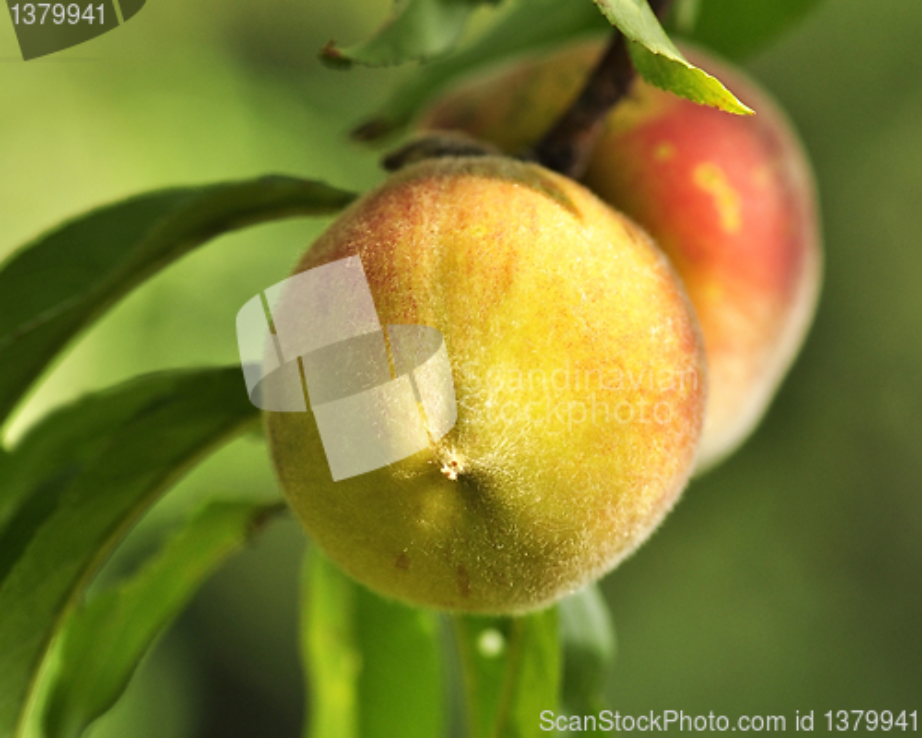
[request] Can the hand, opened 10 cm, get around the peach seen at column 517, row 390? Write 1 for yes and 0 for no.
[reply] 1
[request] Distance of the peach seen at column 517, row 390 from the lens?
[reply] Roughly 20.7 cm.
